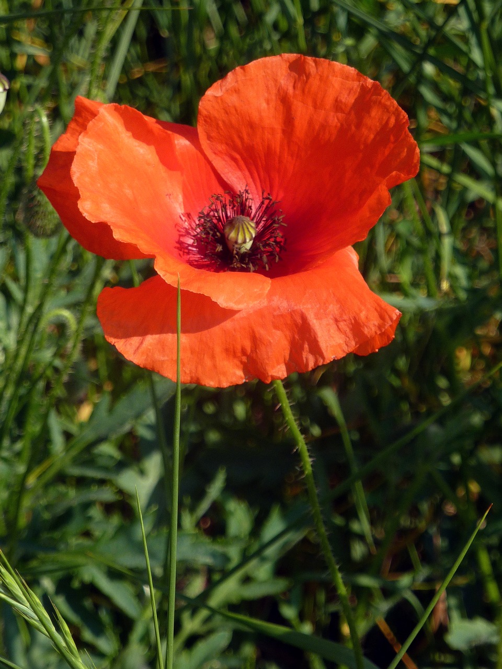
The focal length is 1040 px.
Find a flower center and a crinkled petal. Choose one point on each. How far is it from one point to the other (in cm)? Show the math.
Flower center: pixel (234, 234), depth: about 21.6 cm
Crinkled petal: pixel (253, 331), depth: about 18.6 cm
Difference across the image: about 2.1 cm
Depth difference = 21.6 - 18.6 = 3.0 cm
Straight-line distance = sqrt(difference across the image^2 + depth difference^2) = sqrt(2.1^2 + 3.0^2) = 3.7 cm
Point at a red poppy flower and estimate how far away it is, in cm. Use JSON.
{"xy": [239, 217], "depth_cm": 21.6}
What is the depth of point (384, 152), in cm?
19.8
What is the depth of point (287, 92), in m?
0.207
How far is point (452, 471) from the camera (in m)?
0.283
